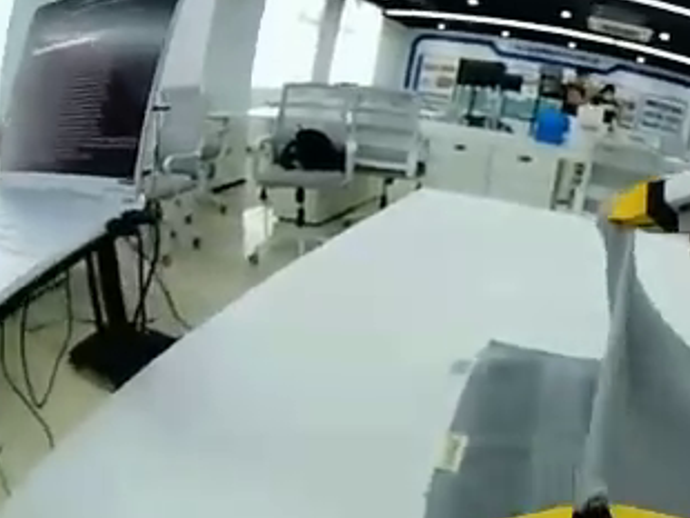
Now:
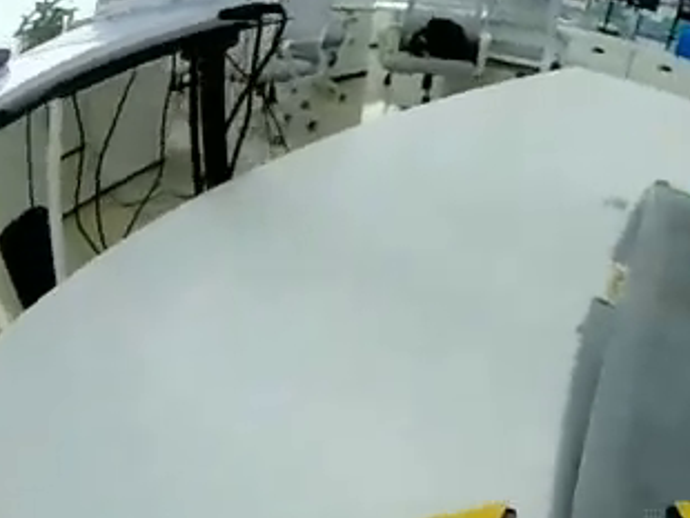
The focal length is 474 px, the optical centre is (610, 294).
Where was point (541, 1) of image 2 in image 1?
[404, 102]
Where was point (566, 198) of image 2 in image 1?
[412, 370]
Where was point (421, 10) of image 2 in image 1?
[290, 120]
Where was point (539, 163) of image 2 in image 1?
[390, 332]
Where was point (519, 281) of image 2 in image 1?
[379, 461]
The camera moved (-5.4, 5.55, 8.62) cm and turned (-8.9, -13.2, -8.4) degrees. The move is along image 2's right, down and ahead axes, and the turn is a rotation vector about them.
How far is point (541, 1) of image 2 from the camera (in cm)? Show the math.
In image 1: (404, 102)
Lens distortion: too large to triangulate
Estimated depth ≈ 239.6 cm
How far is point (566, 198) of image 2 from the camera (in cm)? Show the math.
In image 1: (412, 370)
Lens distortion: too large to triangulate
Estimated depth ≈ 34.7 cm
